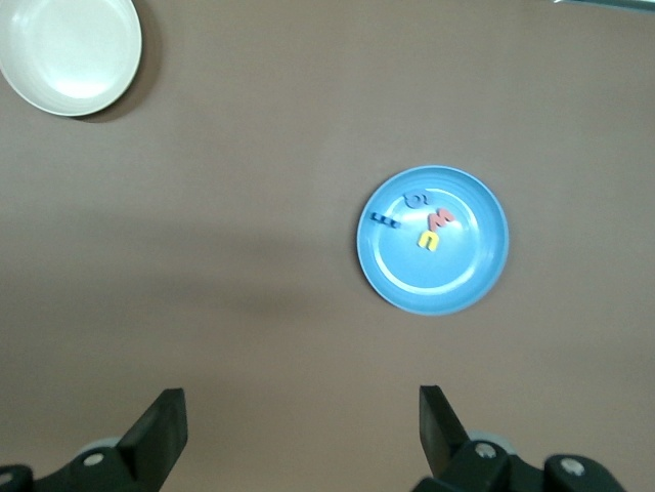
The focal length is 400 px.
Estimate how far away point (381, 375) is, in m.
0.562
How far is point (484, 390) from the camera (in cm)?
55.8
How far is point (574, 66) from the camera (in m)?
0.517
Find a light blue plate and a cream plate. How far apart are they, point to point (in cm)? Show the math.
Light blue plate: pixel (450, 282), depth ≈ 54.2 cm
Cream plate: pixel (70, 50), depth ≈ 53.7 cm
Difference in the image plane ≈ 61.0 cm
Depth difference = 54.2 - 53.7 = 0.5 cm
Total distance = √(difference in the image plane² + depth difference²) = √(61.0² + 0.5²) = 61.0 cm
